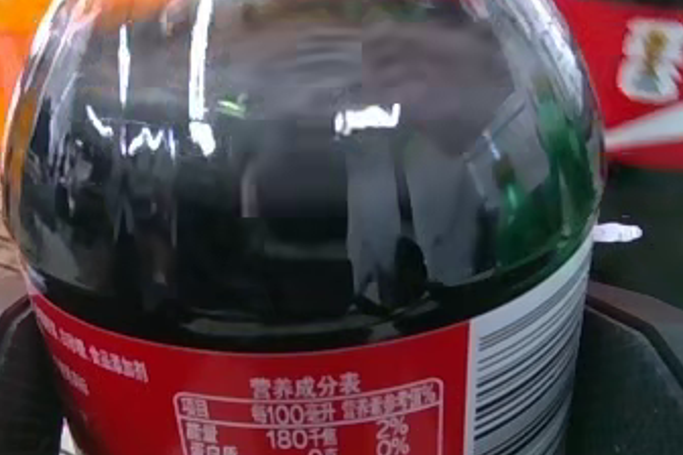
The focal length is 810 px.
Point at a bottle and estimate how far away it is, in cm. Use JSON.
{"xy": [253, 380], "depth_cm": 6.2}
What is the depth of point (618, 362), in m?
0.077
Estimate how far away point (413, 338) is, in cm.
6.1
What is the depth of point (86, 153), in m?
0.066
